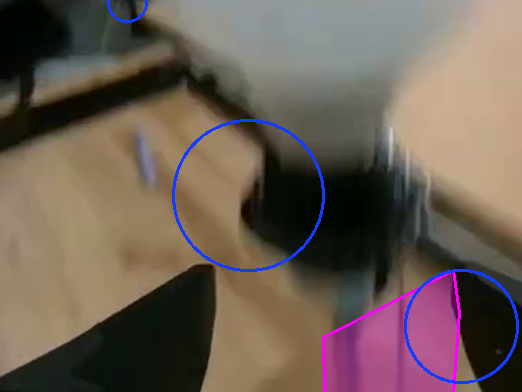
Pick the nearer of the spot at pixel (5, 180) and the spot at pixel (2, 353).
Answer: the spot at pixel (2, 353)
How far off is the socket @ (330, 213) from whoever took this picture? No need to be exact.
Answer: roughly 162 mm
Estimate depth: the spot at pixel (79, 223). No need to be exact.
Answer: roughly 496 mm
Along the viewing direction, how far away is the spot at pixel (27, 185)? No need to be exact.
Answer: roughly 568 mm
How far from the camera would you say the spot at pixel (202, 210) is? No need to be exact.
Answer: roughly 478 mm
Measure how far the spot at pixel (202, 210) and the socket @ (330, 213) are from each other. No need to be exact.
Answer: roughly 325 mm
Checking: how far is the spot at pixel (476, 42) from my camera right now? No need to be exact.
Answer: roughly 691 mm
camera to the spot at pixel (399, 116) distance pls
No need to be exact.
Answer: roughly 562 mm
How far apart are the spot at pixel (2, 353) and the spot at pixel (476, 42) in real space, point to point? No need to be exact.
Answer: roughly 683 mm
